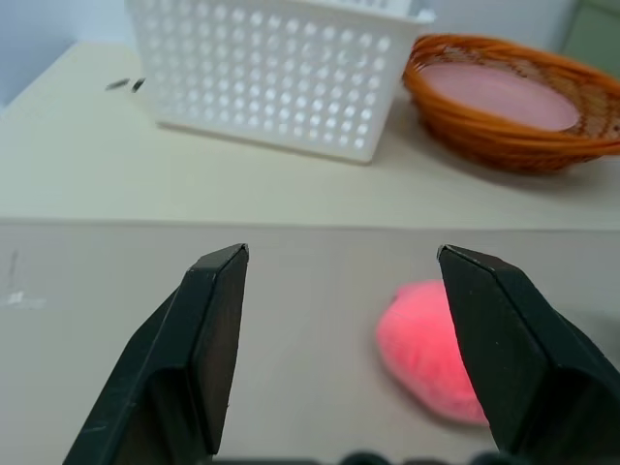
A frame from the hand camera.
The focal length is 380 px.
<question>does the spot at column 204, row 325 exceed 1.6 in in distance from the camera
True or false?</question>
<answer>True.</answer>
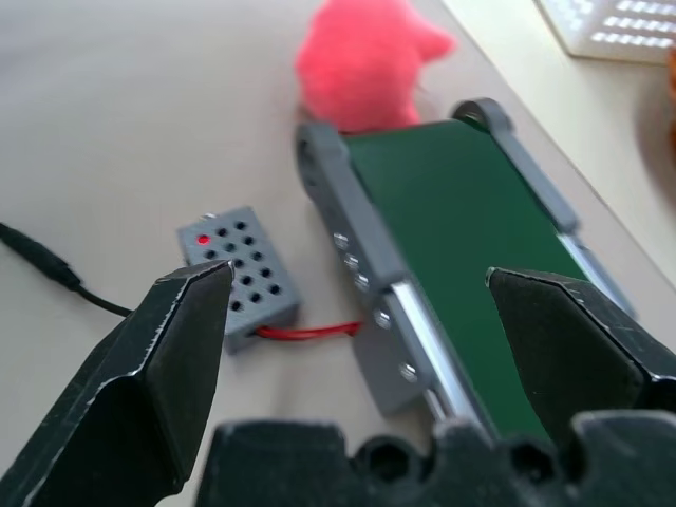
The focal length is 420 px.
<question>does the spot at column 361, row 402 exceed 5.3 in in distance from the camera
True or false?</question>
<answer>True.</answer>
